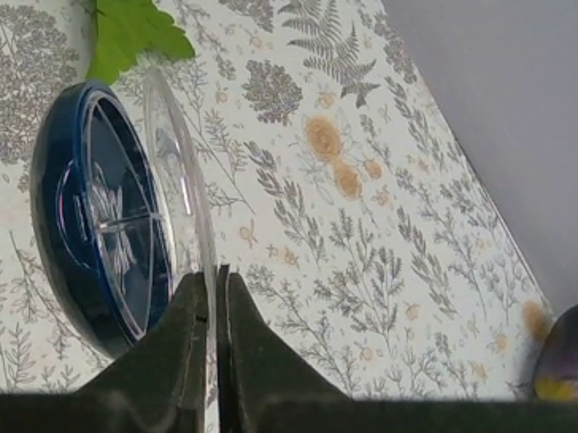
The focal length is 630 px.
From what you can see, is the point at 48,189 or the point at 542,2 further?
the point at 542,2

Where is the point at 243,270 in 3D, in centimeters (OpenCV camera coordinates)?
(-3.2, 3.7, 43.4)

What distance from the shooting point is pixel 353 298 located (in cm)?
49.1

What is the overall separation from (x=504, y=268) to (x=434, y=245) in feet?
0.33

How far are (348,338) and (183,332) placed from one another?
0.39m

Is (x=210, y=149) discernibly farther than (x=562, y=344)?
No

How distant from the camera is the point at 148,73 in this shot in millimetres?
425

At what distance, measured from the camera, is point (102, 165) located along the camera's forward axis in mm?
155

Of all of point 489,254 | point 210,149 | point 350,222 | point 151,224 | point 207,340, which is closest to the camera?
point 207,340

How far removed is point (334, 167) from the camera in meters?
0.53

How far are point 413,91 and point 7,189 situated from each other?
16.53 inches

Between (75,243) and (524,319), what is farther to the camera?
(524,319)

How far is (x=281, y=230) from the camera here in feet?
1.53

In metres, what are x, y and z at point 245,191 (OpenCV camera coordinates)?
(-0.033, -0.019, 0.456)

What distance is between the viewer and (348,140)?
1.797ft

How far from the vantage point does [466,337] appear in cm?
56.4

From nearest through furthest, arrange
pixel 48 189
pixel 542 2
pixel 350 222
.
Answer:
1. pixel 48 189
2. pixel 350 222
3. pixel 542 2

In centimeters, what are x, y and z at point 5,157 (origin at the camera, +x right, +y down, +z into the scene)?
(-16.5, -3.4, 34.8)

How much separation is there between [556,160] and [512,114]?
2.39 inches

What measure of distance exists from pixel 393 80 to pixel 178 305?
0.54 metres

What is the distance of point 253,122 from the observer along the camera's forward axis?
0.48 m

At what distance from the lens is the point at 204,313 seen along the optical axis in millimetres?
115
